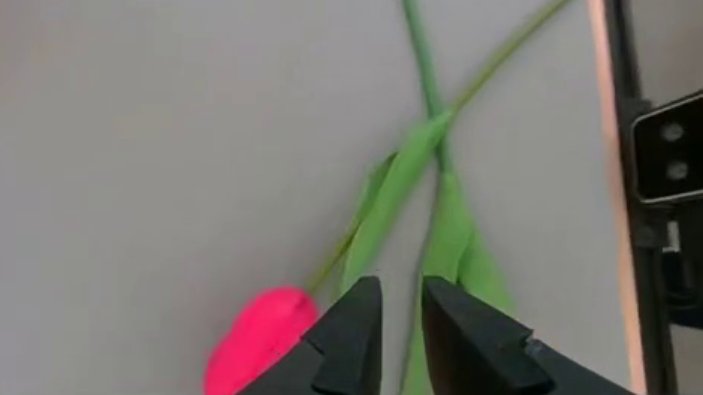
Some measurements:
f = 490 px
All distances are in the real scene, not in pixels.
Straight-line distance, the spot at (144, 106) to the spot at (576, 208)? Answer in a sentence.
The estimated distance from the spot at (576, 208) to the spot at (144, 106) is 19.1 centimetres.
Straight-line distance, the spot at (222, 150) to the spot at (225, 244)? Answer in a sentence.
The estimated distance from the spot at (225, 244) to the spot at (222, 150) is 3.6 centimetres.
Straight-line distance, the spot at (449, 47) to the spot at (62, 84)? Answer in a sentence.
The estimated distance from the spot at (62, 84) to the spot at (449, 47) is 16.0 centimetres.
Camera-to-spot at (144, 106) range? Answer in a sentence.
The distance from the camera to the spot at (144, 106) is 18.3 centimetres.
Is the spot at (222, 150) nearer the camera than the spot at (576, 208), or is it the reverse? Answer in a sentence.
Of the spot at (222, 150) and the spot at (576, 208), the lower depth value goes to the spot at (222, 150).
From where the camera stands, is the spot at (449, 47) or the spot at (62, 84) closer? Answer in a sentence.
Between the spot at (62, 84) and the spot at (449, 47), the nearer to the camera turns out to be the spot at (62, 84).
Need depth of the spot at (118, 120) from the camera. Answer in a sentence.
From the look of it, the spot at (118, 120) is 17.9 centimetres from the camera.
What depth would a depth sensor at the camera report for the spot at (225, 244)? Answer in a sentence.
From the lens, the spot at (225, 244) is about 17.9 centimetres away.
